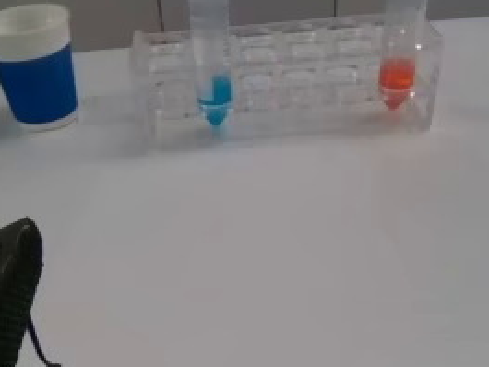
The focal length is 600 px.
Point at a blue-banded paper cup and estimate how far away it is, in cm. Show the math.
Pixel: (24, 34)
Endpoints: (20, 5), (34, 130)
Size in pixels = √((34 - 20)² + (130 - 5)²) = 126 px
Real size ≈ 10.9 cm
Depth = focal length × real size / size in pixels = 600 × 10.9 / 126 = 51.9 cm
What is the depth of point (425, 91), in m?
0.47
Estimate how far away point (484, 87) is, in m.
0.54
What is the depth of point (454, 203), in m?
0.41
